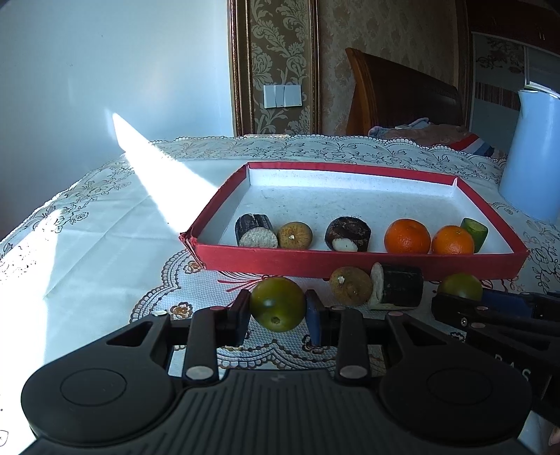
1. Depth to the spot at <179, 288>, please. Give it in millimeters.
The spot at <179, 288> appears at a camera distance of 197 millimeters.
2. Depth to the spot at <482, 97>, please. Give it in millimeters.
The spot at <482, 97> appears at a camera distance of 2248 millimeters.
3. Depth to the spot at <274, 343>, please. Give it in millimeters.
The spot at <274, 343> appears at a camera distance of 156 millimeters.
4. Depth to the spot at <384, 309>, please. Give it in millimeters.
The spot at <384, 309> appears at a camera distance of 168 millimeters.
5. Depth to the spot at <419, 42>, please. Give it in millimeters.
The spot at <419, 42> appears at a camera distance of 1306 millimeters.
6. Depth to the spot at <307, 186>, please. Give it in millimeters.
The spot at <307, 186> appears at a camera distance of 350 millimeters.
